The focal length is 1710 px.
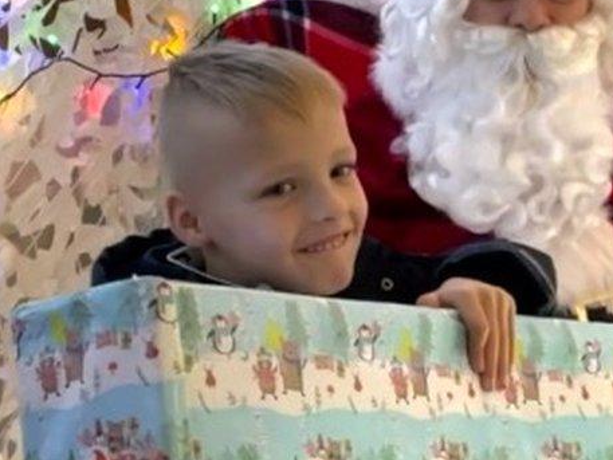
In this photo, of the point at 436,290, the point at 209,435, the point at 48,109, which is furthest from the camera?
the point at 48,109

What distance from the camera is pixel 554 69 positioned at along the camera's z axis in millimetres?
2132

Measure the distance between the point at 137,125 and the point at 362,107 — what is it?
0.29 metres

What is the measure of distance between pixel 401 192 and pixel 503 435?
0.80m

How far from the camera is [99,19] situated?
215 centimetres

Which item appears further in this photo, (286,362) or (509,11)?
(509,11)

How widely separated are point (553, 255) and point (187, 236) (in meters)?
0.73

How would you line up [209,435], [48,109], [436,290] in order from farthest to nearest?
[48,109] > [436,290] > [209,435]

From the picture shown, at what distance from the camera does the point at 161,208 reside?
7.02ft

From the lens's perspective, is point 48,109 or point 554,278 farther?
point 48,109

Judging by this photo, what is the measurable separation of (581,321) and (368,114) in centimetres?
75

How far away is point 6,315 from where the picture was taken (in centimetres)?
204

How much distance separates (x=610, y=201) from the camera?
217 cm

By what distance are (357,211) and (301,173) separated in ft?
0.23

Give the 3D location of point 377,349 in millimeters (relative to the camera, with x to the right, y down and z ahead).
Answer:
(54, 90, 1292)

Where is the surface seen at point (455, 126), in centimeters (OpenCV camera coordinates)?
(19, -13, 215)

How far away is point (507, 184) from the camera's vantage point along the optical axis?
2.09m

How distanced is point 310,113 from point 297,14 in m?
0.88

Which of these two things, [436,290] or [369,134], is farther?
[369,134]

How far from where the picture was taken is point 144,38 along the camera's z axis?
7.18 feet

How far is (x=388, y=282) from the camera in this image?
5.31 ft

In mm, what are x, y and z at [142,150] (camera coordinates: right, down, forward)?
(-206, -100, 2172)

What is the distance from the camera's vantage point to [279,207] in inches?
54.6
